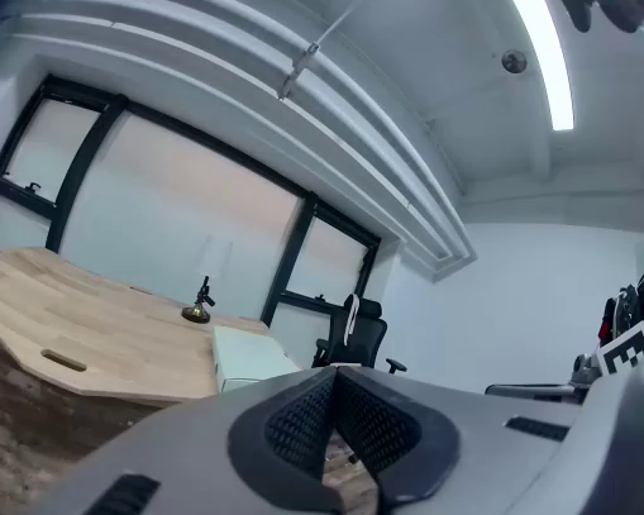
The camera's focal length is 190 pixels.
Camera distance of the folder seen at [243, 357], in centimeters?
46.5 centimeters
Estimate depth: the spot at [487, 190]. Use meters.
1.931 meters
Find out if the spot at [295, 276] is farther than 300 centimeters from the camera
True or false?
False
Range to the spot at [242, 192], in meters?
1.313 meters
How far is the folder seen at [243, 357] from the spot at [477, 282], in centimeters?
231.3 centimeters
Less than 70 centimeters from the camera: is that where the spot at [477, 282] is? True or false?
False
